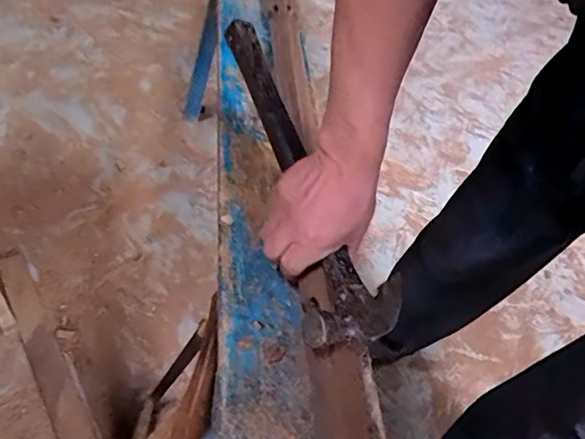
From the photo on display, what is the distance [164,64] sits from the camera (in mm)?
1643

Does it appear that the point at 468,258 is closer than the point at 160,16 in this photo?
Yes

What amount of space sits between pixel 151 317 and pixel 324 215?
2.346ft

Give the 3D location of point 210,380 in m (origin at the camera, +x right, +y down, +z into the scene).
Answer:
(-0.085, 0.167, 0.529)

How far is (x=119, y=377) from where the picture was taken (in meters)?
0.981

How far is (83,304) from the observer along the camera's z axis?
41.90 inches

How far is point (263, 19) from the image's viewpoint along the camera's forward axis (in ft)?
2.832

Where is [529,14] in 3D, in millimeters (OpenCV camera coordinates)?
(1014, -877, 2186)

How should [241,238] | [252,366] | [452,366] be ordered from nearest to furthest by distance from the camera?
[252,366]
[241,238]
[452,366]

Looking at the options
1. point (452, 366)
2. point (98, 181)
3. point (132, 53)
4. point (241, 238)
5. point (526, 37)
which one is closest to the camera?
point (241, 238)

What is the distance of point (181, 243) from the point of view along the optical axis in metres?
1.183

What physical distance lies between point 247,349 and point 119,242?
80.5 centimetres

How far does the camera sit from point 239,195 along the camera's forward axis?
0.599 meters

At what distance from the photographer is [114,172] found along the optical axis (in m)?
1.331

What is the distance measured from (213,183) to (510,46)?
4.616 ft

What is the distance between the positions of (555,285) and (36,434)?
3.791 feet

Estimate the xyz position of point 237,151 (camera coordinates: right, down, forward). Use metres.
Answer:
(-0.070, -0.087, 0.651)

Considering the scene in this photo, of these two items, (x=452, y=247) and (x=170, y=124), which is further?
(x=170, y=124)

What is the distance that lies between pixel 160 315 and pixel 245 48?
0.649m

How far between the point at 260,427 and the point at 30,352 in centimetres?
71.4

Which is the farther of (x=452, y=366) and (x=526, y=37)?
(x=526, y=37)

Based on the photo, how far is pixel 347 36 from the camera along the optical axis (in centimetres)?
40.9

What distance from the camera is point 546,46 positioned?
211.8 centimetres
